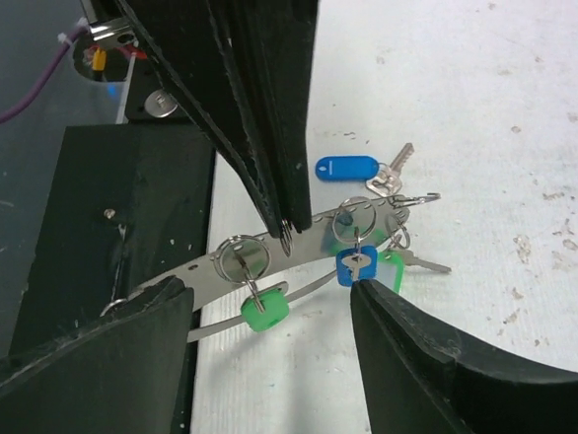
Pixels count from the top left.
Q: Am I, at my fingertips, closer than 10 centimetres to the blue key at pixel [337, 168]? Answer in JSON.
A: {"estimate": false}
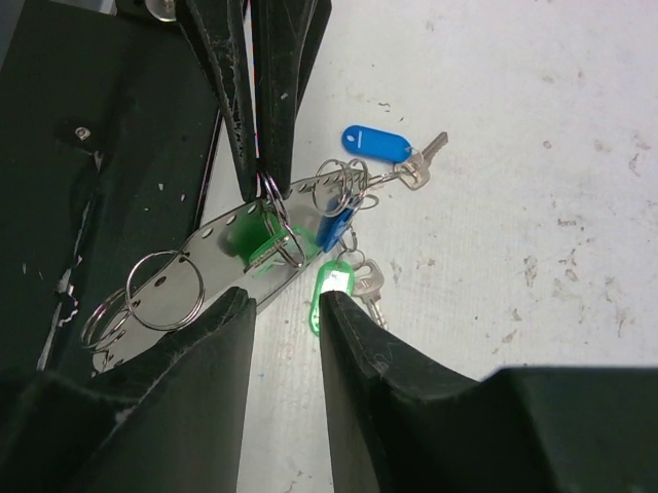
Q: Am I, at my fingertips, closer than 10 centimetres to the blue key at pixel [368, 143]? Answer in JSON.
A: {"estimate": false}
